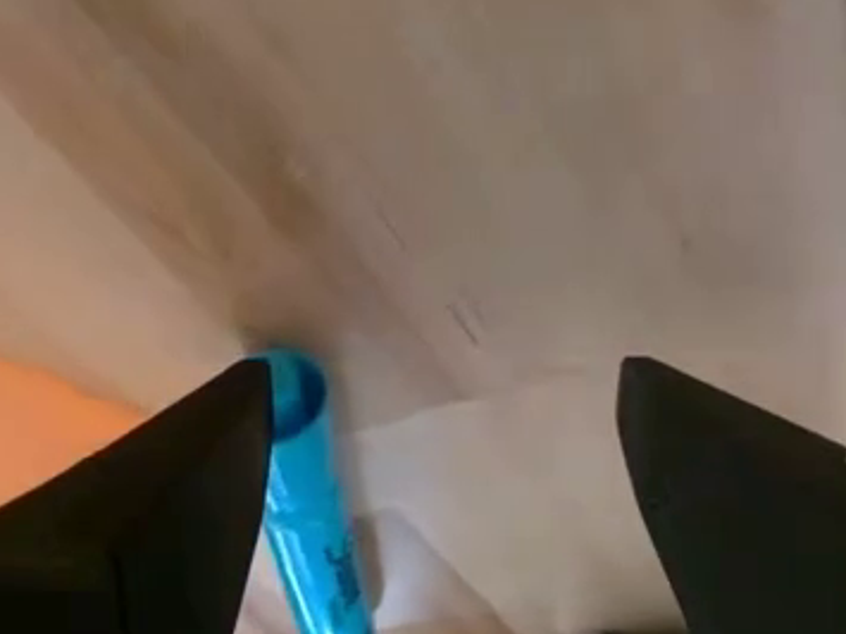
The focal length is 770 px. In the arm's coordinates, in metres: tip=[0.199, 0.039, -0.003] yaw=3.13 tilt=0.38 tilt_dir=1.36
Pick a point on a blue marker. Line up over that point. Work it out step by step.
Blue marker: at (308, 520)
Going straight down, the gripper lands at: (455, 311)
Gap right in the image ≈ -0.025 m
Gap up in the image ≈ -0.040 m
Image right, in the arm's axes = (cos(yaw), sin(yaw)) = (cos(3.13), sin(3.13)) = (-1.000, 0.012)
Image up, in the arm's axes = (-sin(yaw), cos(yaw)) = (-0.012, -1.000)
Move = gap right * image right + gap up * image up = -0.025 * (-1.000, 0.012) + (-0.040) * (-0.012, -1.000) = (0.025, 0.040) m
Goal = tip + move = (0.199, 0.039) + (0.025, 0.040) = (0.224, 0.079) m
Length of the move = sqrt(0.025^2 + 0.040^2) = 0.047 m
Lined up to begin with (within 0.02 m)? 0.047 >= 0.02, so no
